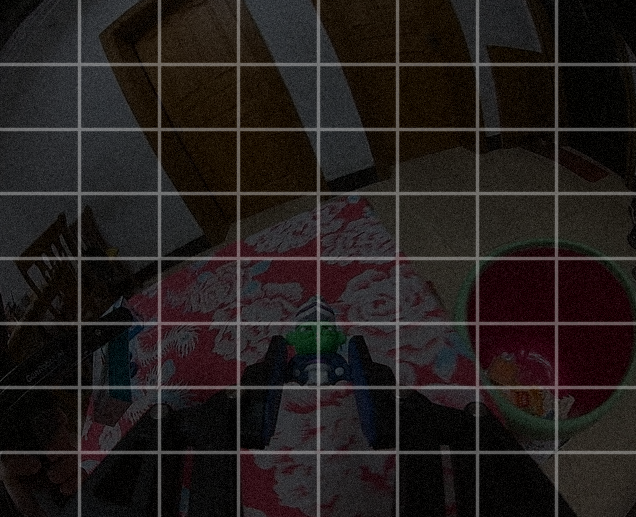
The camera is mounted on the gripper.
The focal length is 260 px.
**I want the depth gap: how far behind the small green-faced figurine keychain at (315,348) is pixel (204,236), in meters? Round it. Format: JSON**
{"result_m": 1.76}

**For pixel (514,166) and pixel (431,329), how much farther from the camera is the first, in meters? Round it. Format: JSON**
{"result_m": 1.16}

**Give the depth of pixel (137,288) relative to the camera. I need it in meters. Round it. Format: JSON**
{"result_m": 1.96}

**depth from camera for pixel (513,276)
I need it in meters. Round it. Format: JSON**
{"result_m": 0.28}

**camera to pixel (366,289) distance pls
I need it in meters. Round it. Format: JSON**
{"result_m": 0.27}

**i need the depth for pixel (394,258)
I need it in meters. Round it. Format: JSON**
{"result_m": 0.29}

